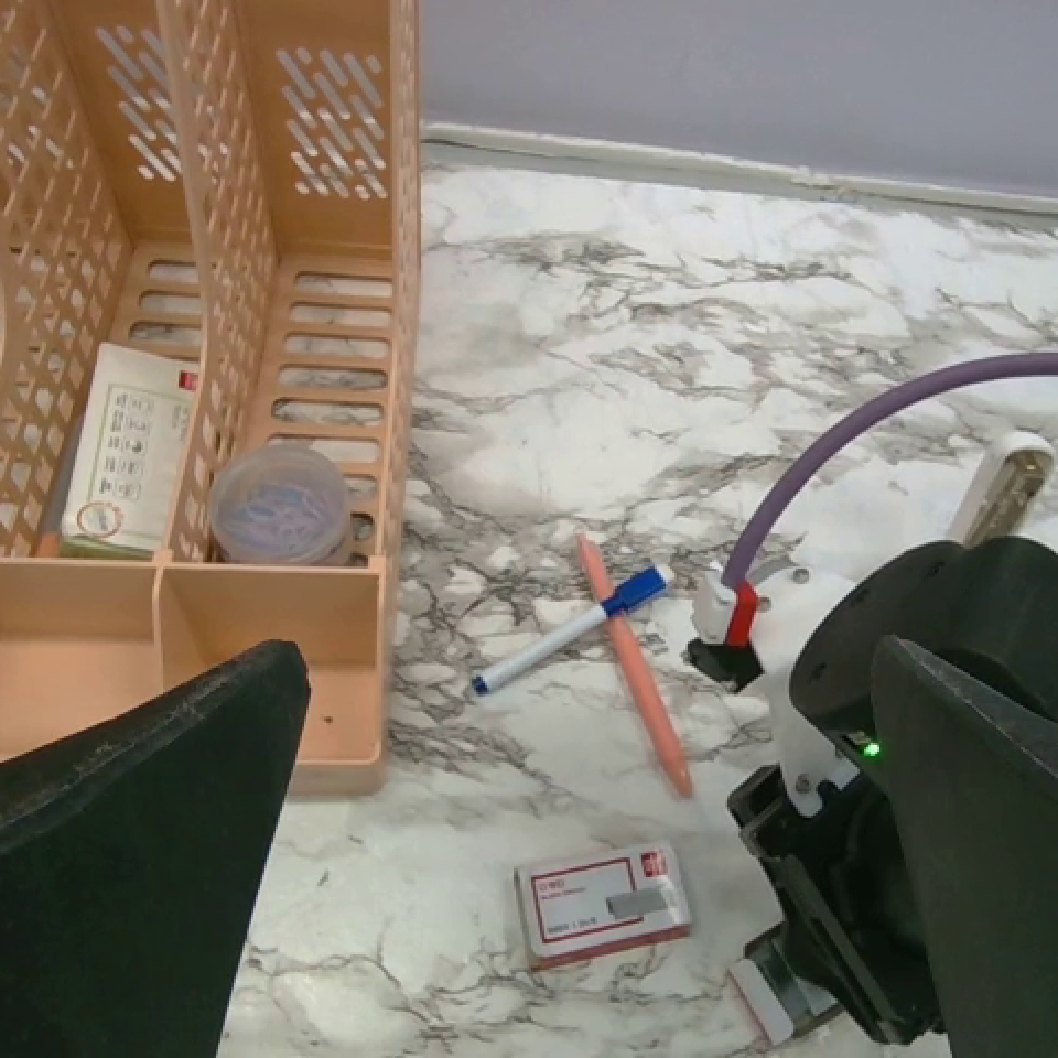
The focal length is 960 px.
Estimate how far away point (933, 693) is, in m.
0.121
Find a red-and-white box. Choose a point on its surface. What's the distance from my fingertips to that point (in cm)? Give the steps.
Where the fingertips would meet: pixel (585, 661), depth: about 14.9 cm
Red-and-white box: pixel (600, 902), depth: about 39.3 cm
Ahead = object depth - fingertip depth = 39.3 - 14.9 = 24.4 cm
Right of the fingertips: about -0.6 cm
Down from the fingertips: about 13.1 cm
Total distance = sqrt(ahead^2 + right^2 + down^2) = sqrt(24.4^2 + (-0.6)^2 + 13.1^2) = 27.7 cm
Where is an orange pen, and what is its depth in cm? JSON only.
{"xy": [633, 662], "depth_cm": 45.9}
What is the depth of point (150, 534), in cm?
40.9
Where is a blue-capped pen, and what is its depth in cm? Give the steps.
Location: (640, 589)
Edge pixels: (472, 686), (668, 571)
Span in the image = sqrt((668 - 472)^2 + (686 - 571)^2) = 227 px
Physical span: about 10.8 cm
Depth = focal length * physical span / span in the image = 960 * 10.8 / 227 = 45.7 cm
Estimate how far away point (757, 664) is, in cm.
31.3
